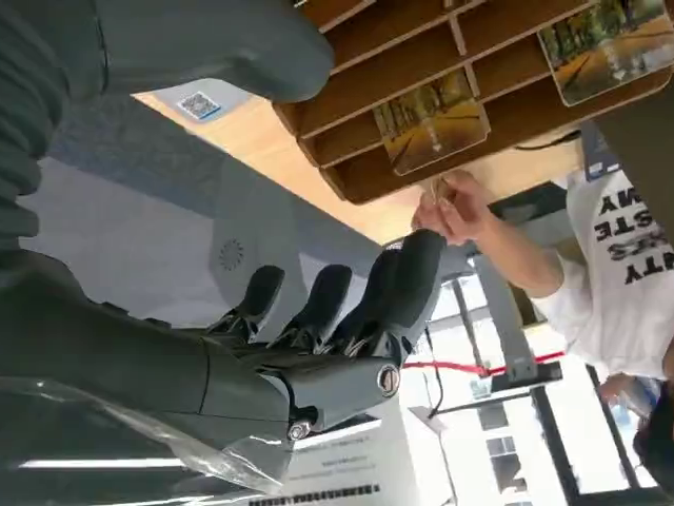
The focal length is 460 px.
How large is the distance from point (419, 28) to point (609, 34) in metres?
0.09

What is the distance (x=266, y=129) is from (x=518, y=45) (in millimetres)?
253

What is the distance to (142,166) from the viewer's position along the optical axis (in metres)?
1.63

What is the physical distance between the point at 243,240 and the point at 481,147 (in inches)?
41.79

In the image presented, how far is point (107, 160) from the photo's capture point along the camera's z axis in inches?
61.80

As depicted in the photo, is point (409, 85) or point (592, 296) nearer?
point (409, 85)

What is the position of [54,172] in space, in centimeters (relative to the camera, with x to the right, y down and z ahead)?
(-96.7, -27.5, 155.9)

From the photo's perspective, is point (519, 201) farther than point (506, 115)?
Yes

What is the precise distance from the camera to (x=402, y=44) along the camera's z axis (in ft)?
0.80

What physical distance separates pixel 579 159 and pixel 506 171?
0.10 metres

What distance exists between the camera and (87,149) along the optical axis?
149.6 centimetres

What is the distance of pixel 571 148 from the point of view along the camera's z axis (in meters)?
0.57

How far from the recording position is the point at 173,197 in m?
1.86

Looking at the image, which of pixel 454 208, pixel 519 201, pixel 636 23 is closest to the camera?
pixel 636 23

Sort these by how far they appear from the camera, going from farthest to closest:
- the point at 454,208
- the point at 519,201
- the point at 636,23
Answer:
the point at 519,201 > the point at 454,208 > the point at 636,23

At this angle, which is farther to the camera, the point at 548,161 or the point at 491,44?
the point at 548,161

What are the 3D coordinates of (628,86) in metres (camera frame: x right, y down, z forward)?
(0.150, -0.086, 0.232)

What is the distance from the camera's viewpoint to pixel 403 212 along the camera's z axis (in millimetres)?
663

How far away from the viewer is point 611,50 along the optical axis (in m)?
0.22

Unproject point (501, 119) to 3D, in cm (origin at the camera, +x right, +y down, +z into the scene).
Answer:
(9.5, -7.7, 26.3)

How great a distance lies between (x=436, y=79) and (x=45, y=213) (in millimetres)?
1915

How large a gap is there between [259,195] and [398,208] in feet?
2.50

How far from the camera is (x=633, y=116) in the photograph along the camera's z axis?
1.227ft
